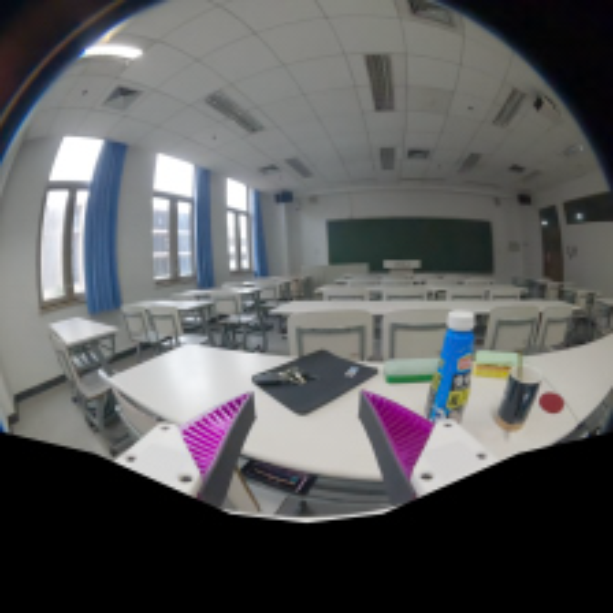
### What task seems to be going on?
Possibly picking up or tidying desk items

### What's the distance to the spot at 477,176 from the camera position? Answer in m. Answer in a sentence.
Along the camera's viewing axis, the spot at 477,176 is 4.42 m out.

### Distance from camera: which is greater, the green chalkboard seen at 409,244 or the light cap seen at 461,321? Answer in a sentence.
As for the green chalkboard seen at 409,244 and the light cap seen at 461,321, the farther away is the green chalkboard.

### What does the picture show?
A gripper with magenta-lined fingers faces a white desk holding a blue bottle, a dark mat and other small items, in a classroom with rows of desks and a chalkboard.

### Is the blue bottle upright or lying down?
Upright

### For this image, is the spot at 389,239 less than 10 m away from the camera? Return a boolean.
True

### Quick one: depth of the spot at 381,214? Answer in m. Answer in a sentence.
From the look of it, the spot at 381,214 is 6.31 m from the camera.

